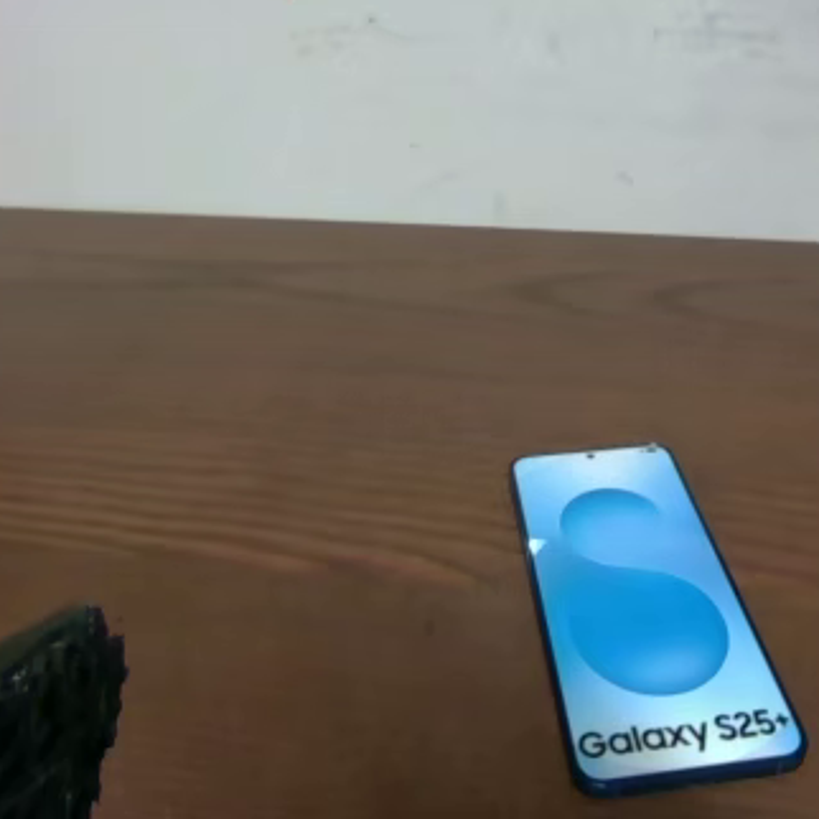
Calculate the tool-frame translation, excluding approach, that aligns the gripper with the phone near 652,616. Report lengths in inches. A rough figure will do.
Right by 2 inches, down by 6 inches.
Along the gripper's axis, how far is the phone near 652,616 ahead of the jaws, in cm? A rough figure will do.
16 centimetres.
